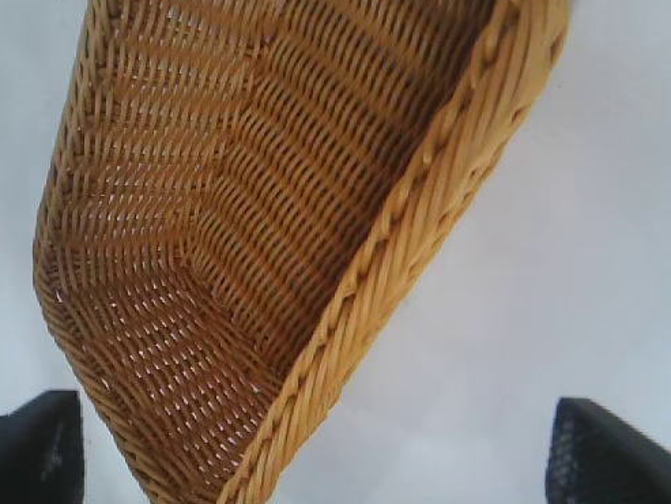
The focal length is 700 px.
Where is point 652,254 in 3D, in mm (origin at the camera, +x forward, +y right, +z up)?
(246, 110, -1)

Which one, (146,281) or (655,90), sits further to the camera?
(146,281)

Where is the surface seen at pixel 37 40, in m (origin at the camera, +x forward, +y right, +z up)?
(0.483, -0.206, 0.146)

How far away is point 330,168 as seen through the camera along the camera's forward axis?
0.33m

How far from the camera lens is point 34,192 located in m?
0.51

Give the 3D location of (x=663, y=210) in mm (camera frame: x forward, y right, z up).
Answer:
(243, 112, 14)

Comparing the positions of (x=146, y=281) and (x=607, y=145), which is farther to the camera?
(x=146, y=281)

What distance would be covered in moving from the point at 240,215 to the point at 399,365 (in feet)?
0.39

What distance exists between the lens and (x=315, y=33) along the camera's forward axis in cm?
32.4

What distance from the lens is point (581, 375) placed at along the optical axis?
266 mm

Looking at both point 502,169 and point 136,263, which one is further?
point 136,263

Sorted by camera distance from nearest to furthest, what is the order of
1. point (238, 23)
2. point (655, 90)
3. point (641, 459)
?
point (641, 459), point (655, 90), point (238, 23)

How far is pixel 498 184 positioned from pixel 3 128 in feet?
1.33

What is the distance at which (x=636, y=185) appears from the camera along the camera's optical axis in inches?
9.74

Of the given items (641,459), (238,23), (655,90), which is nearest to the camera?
(641,459)

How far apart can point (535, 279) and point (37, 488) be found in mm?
212

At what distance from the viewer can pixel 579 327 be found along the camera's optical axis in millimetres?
265

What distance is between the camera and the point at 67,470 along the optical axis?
0.11 meters

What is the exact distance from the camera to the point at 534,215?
0.891 ft

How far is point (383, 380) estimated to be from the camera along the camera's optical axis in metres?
0.33

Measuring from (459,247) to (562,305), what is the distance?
0.159ft

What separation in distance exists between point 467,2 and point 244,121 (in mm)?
133

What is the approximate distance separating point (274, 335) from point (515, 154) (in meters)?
0.16
